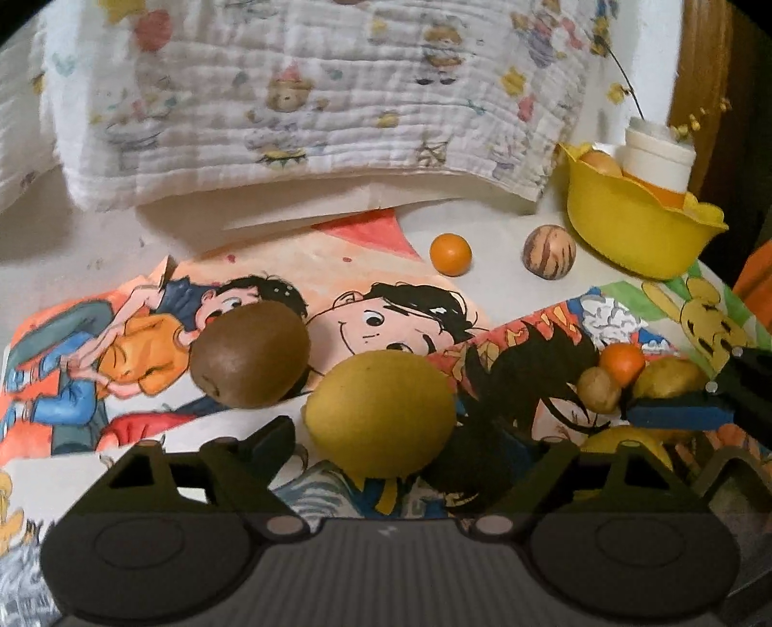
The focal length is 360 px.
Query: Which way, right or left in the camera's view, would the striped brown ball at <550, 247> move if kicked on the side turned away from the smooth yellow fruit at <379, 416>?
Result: left
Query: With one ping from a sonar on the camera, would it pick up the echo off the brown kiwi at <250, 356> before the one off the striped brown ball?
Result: yes
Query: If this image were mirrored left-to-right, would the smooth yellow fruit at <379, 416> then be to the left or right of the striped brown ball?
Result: right
